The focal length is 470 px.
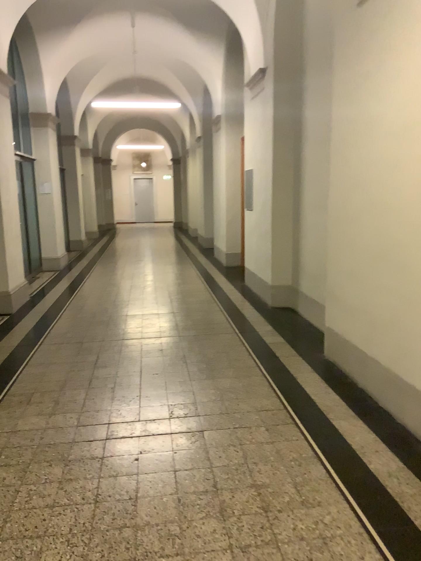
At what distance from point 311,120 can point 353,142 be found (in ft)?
4.81

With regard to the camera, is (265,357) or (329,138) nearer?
(265,357)

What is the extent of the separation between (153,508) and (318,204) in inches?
143

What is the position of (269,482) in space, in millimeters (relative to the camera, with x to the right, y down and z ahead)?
(310, 1071, 2402)

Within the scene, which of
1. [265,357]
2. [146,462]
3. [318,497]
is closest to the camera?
[318,497]

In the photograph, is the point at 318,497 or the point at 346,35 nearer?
the point at 318,497

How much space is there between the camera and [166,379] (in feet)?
12.3

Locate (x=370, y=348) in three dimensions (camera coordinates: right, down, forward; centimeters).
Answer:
(117, 54, 339)

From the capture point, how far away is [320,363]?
4031 mm

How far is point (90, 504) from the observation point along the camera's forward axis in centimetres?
225

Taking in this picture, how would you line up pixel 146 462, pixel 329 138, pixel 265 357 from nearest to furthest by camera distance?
pixel 146 462, pixel 265 357, pixel 329 138

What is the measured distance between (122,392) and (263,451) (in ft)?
4.17

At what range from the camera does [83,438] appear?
112 inches

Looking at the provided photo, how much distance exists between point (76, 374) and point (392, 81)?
10.4 feet

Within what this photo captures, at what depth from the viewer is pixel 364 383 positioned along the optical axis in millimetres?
3510

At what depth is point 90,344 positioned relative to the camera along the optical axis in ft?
15.1

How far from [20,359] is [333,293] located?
9.52 ft

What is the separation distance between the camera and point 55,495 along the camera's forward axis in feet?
7.60

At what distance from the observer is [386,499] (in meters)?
2.24

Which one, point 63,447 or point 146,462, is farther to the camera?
point 63,447

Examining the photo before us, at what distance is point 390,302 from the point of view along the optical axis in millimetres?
3053

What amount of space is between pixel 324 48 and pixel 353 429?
319 centimetres

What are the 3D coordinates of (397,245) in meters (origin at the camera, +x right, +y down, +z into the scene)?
(1.18, -0.18, 2.94)
